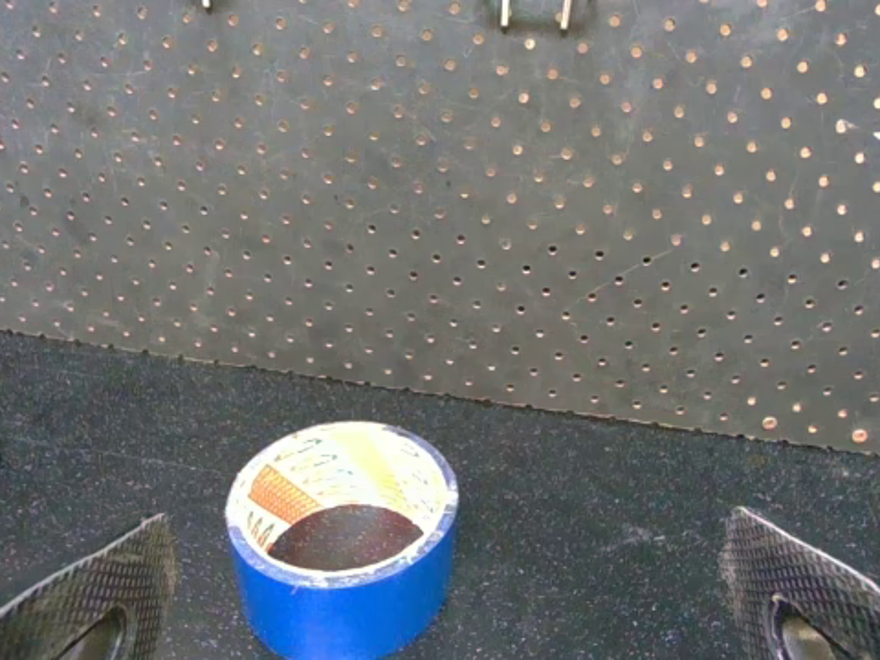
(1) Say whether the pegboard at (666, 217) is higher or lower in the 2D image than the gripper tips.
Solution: Higher
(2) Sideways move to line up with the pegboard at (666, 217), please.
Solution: Right by 10.6 cm
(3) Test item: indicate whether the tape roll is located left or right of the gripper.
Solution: Left
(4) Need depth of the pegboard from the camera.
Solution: 30.6 cm
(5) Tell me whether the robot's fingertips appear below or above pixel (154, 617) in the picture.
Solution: Above
